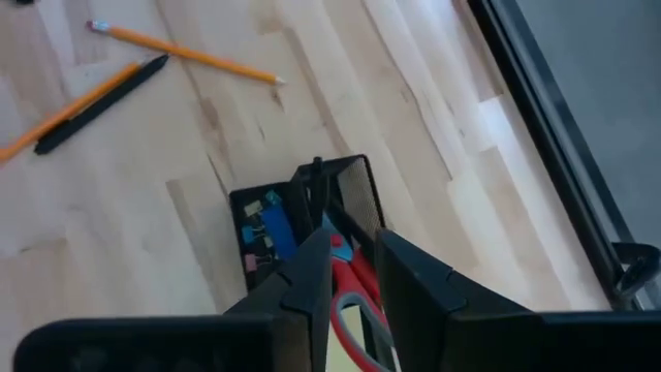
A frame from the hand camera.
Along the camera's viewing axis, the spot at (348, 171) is 24.8 centimetres out.
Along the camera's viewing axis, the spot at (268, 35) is 35.6 centimetres out.
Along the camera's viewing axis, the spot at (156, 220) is 30.3 centimetres out.
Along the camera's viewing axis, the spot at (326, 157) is 35.1 centimetres out.
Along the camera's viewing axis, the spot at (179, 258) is 30.3 centimetres out.
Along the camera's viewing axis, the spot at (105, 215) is 29.4 centimetres out.
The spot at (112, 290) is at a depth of 28.6 centimetres.
